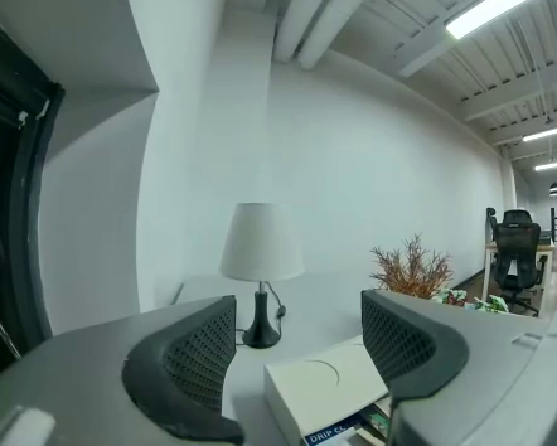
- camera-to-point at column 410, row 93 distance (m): 1.58
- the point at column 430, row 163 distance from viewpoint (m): 1.64
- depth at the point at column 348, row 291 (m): 0.82
